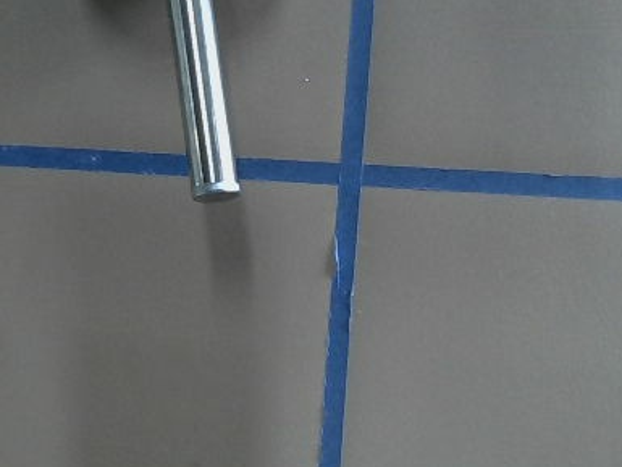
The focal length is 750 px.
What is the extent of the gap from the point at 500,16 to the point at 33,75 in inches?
8.42

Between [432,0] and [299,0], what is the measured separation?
59 millimetres

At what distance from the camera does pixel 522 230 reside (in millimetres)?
336

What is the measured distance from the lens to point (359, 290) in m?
0.339

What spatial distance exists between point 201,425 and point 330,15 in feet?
0.644

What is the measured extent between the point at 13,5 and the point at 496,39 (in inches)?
8.71

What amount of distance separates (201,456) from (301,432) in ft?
0.159

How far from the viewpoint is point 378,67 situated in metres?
0.341

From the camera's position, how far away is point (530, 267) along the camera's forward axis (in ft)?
1.099

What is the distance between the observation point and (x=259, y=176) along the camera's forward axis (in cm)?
34.3

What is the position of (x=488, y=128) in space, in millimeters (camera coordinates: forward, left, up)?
(338, -79, 47)

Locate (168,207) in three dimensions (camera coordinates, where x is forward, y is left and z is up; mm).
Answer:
(345, 66, 12)

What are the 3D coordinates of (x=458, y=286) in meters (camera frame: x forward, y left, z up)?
(0.337, -0.066, -0.024)

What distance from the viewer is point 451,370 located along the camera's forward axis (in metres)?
0.336

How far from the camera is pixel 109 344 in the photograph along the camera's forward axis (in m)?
0.345

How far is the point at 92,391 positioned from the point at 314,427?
0.105 m

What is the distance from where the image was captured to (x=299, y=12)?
0.343 metres

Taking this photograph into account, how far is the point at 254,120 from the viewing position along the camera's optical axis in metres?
0.344
